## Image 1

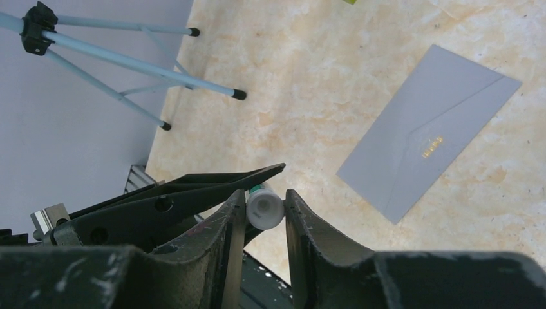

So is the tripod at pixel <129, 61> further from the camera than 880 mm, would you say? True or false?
False.
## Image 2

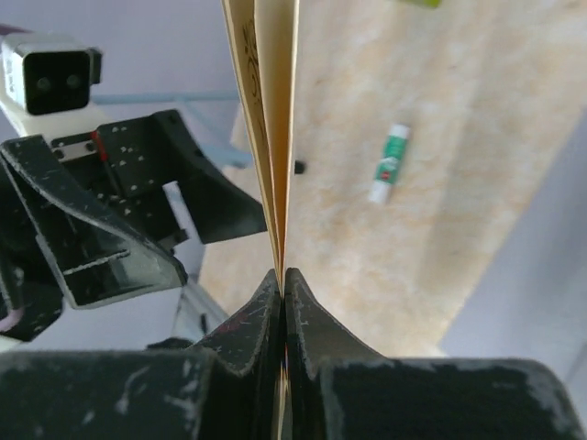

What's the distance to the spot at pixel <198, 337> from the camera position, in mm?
Approximately 776 mm.
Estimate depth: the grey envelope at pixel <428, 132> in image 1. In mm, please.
Approximately 363 mm.
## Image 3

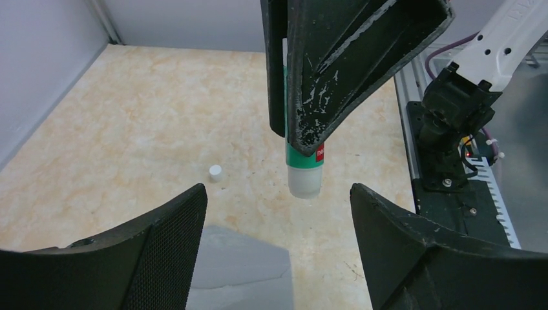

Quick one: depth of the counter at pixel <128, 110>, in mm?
Approximately 569 mm.
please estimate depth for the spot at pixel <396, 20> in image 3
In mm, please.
Approximately 109 mm.
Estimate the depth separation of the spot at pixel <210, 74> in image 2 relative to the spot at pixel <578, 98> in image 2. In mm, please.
Approximately 463 mm.
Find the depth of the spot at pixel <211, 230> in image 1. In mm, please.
Approximately 89 mm.
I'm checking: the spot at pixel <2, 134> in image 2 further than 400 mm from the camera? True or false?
True.
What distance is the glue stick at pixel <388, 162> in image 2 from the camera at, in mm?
Approximately 409 mm.
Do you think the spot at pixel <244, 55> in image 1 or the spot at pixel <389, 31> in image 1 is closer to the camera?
The spot at pixel <389, 31> in image 1.
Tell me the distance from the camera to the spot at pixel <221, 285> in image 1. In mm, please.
Approximately 71 mm.
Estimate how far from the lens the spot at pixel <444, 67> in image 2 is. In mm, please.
Approximately 390 mm.
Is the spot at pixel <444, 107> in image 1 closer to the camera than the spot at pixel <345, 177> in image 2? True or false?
True.
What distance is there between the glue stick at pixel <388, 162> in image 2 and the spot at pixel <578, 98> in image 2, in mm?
Approximately 167 mm.
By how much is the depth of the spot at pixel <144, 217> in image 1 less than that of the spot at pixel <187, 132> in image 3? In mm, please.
394 mm.
